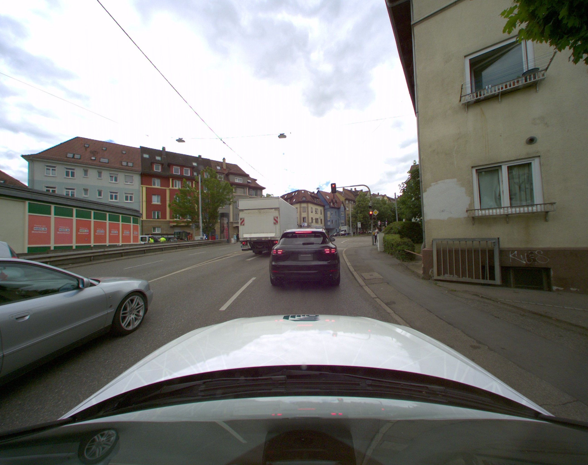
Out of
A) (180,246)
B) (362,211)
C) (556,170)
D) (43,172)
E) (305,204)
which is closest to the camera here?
(556,170)

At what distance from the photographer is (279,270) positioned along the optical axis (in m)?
5.63

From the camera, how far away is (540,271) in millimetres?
5089

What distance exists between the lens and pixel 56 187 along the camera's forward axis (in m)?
36.0

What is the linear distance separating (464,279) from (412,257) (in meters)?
3.06

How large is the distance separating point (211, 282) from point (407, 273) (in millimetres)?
6116

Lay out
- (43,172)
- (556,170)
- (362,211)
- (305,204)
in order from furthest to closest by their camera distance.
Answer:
1. (305,204)
2. (362,211)
3. (43,172)
4. (556,170)

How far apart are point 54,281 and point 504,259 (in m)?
8.26

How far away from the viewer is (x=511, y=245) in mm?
5340

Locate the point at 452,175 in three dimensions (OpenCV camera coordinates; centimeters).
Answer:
(422, -149, 600)

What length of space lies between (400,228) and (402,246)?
7404 millimetres

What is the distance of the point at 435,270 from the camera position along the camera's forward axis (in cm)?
603

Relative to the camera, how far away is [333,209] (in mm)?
79591

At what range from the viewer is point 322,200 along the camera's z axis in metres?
79.4

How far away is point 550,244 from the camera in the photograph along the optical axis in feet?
16.2

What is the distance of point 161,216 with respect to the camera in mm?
44768

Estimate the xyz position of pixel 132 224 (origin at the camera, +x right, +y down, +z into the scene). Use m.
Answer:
(-13.62, -0.52, 18.09)

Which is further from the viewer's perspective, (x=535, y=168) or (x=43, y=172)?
(x=43, y=172)

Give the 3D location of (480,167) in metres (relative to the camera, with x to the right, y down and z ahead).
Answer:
(4.71, -1.62, 5.68)

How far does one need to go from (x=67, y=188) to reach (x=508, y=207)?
5433cm

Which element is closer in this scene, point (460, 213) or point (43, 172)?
point (460, 213)

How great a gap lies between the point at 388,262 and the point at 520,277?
3922 millimetres

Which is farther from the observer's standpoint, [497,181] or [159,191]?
[159,191]
